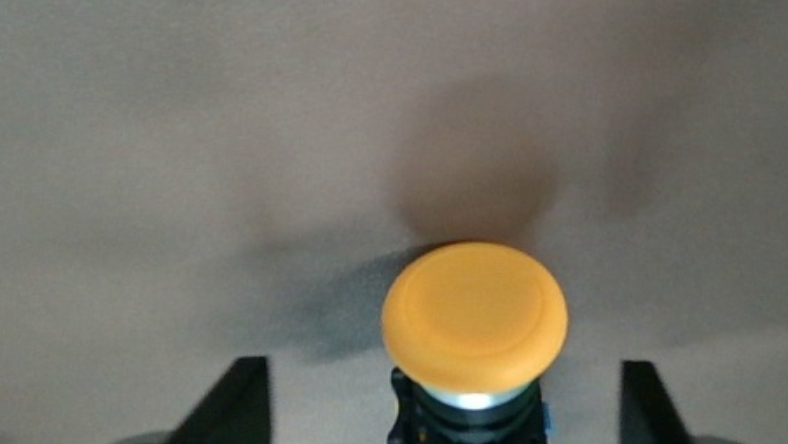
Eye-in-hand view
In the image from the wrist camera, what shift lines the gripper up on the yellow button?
0.6 cm to the right, 2.8 cm up
